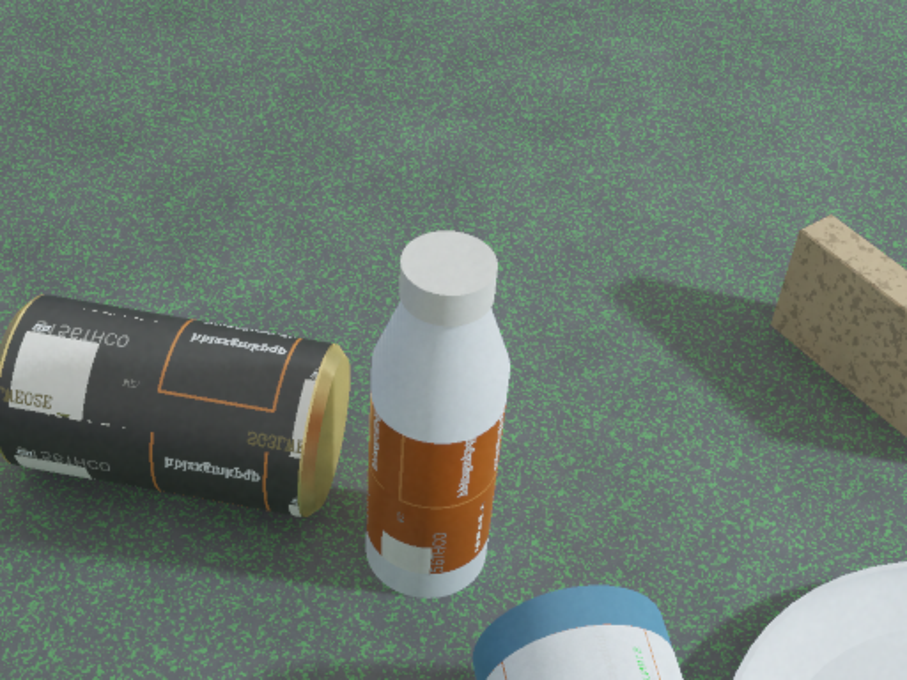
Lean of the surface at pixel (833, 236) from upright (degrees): 90 deg
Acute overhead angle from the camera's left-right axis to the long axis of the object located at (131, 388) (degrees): 10 deg
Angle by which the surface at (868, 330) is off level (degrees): 90 deg
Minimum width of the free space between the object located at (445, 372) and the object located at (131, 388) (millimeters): 18 millimeters
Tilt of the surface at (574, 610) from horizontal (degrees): 7 deg
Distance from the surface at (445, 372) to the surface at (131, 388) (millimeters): 128 millimeters
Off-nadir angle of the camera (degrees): 45 deg
